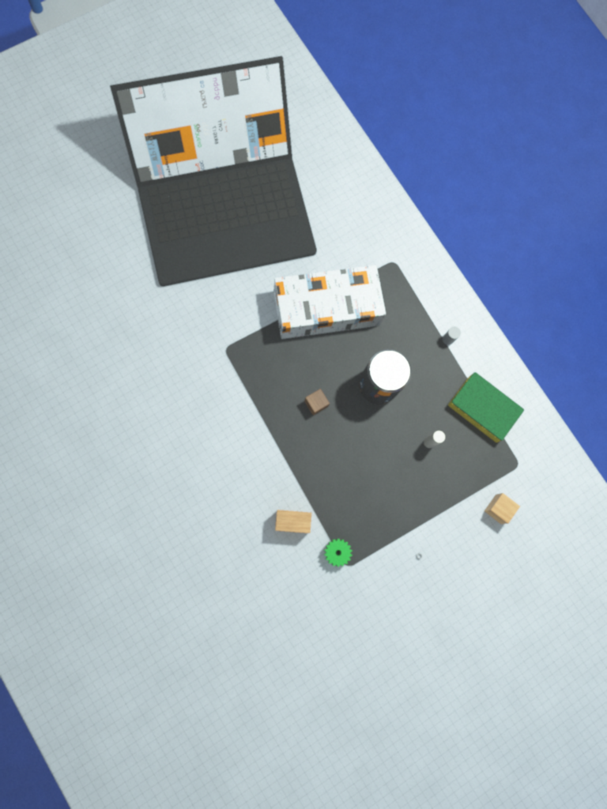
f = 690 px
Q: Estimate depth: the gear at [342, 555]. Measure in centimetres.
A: 117 centimetres
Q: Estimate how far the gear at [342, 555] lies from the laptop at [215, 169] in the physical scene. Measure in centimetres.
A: 75 centimetres
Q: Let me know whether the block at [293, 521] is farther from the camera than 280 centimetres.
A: no
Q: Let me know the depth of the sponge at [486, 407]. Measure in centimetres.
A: 123 centimetres
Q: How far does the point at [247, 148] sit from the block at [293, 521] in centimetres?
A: 69 centimetres
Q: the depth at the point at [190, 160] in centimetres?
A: 128 centimetres
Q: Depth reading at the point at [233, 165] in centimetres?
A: 130 centimetres
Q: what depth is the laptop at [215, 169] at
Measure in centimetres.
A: 130 centimetres
